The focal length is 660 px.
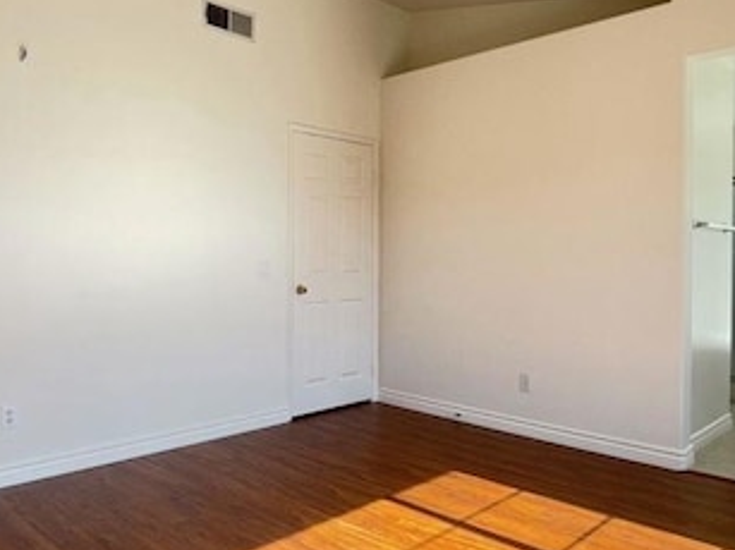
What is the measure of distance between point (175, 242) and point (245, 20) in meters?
1.56

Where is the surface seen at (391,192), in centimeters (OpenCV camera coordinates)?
(19, -68, 538)

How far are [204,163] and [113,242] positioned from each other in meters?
0.79

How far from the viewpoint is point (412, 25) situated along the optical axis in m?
5.58

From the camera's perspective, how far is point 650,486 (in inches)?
143

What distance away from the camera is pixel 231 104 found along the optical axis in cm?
432

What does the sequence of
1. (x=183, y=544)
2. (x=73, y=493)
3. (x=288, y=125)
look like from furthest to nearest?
(x=288, y=125) → (x=73, y=493) → (x=183, y=544)

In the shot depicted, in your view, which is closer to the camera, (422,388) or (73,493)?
(73,493)

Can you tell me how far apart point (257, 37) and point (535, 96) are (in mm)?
1917

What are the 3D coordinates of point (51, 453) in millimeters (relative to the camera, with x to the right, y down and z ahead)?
(-1708, 955, 3595)

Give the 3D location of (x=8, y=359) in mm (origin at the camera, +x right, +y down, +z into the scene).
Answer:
(-1847, 430, 3403)

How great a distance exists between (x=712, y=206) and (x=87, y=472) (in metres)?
4.14

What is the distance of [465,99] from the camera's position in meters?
4.83

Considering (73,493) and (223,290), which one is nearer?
(73,493)

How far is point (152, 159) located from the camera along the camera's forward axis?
12.9 ft

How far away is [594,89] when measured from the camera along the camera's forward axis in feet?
13.6

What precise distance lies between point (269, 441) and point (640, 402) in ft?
7.64

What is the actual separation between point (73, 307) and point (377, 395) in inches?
106

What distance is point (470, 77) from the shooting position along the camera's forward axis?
4792mm

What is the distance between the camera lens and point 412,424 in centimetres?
484

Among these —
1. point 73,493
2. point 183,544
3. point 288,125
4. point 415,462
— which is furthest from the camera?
point 288,125

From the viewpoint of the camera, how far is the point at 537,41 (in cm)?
439

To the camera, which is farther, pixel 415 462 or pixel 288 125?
pixel 288 125
